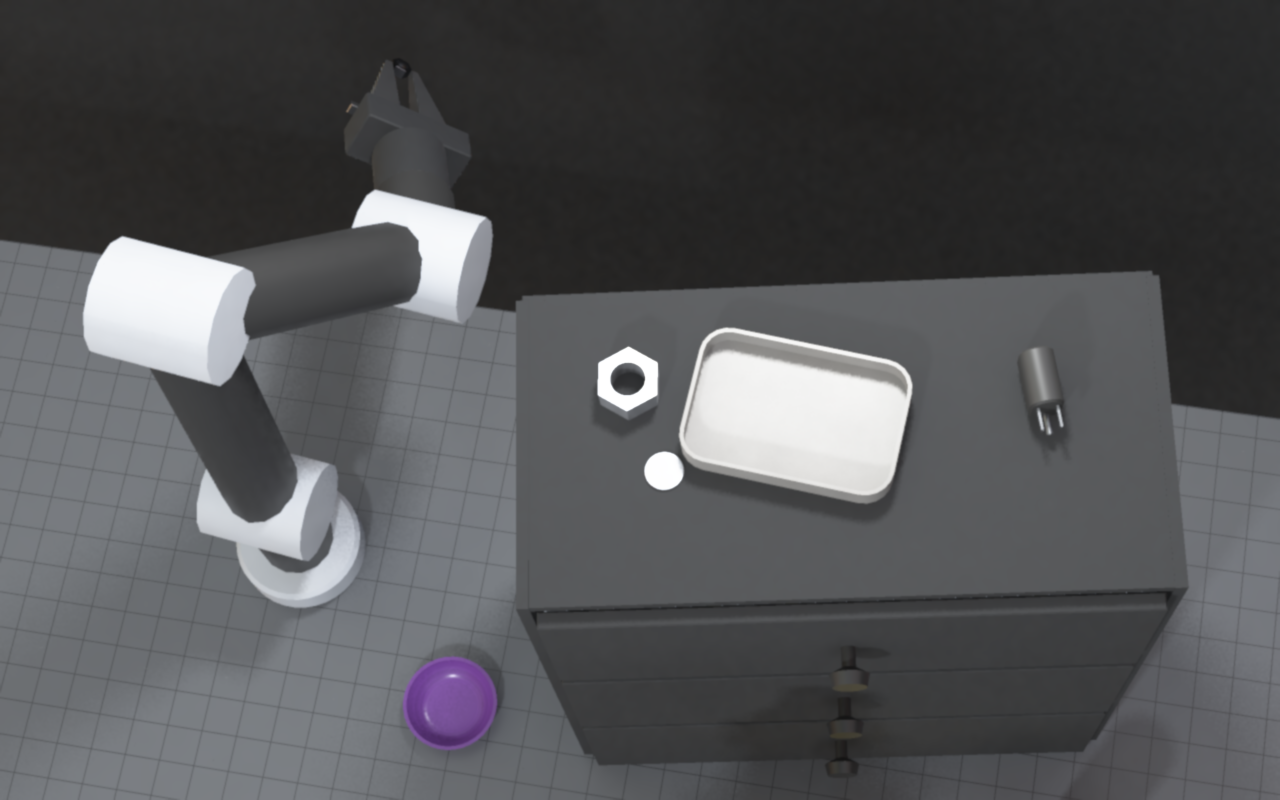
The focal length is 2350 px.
Operator: Estimate the distance that separates the bowl at (449, 703) and the coin at (664, 471). Use feet.
Robot: They're about 1.8 feet apart.
Operator: How far away does the spot at pixel (1062, 735) sit from the point where this was shot? Use feet.
Robot: Roughly 6.2 feet.
Operator: What's the distance to the bowl at (449, 703) from the camera position? Use feet.
Robot: About 6.7 feet.
Operator: which is nearer, the tray at (796, 415) or the spot at pixel (621, 759)
Robot: That's the tray at (796, 415).
Operator: Determine whether the spot at pixel (891, 747) is positioned farther from the camera than the nut at (620, 367).
Robot: yes
Operator: Report the point-to-point distance between the nut at (620, 367) and the tray at (796, 415). Use feet.
Robot: My estimate is 0.4 feet.
